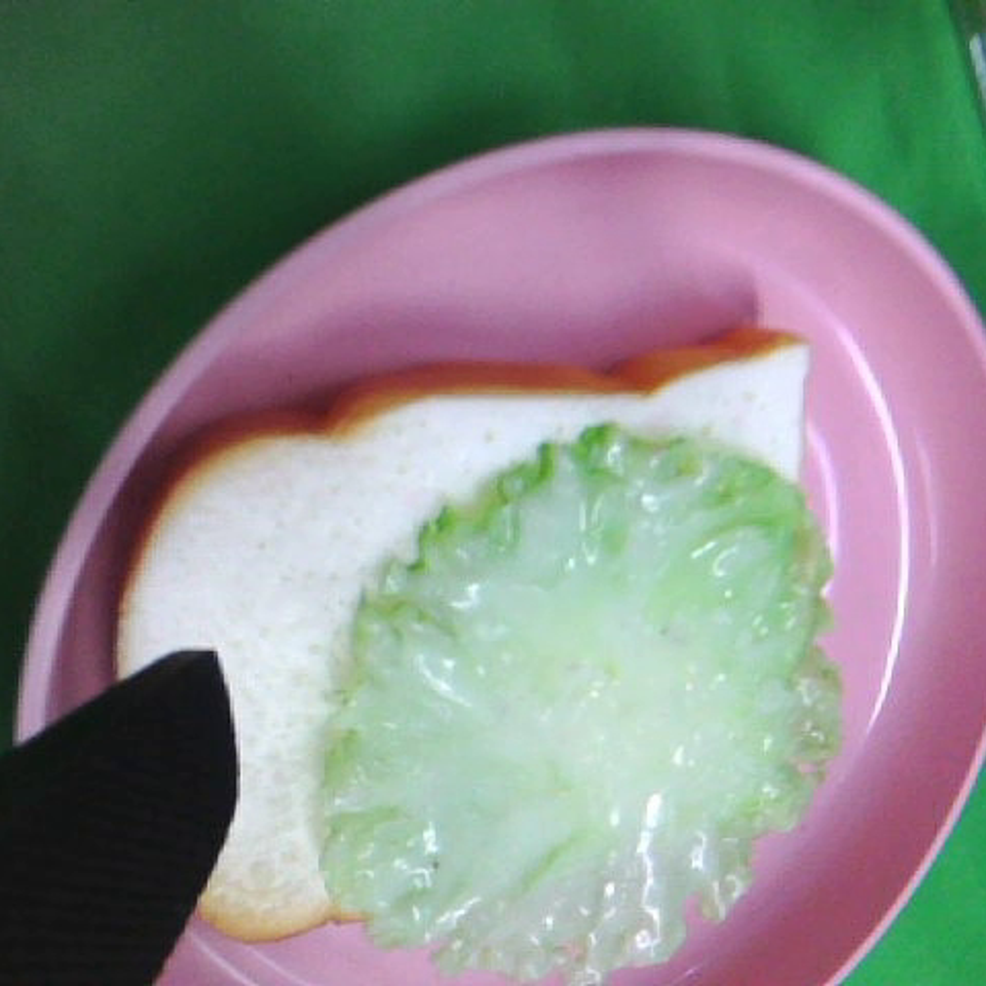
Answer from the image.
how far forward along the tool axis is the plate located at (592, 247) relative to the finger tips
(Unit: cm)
To be level with the plate, the gripper must still advance 9.1 cm.
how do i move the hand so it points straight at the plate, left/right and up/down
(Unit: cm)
The gripper is lined up with the plate once it moves 0.6 cm left and 4.0 cm up.
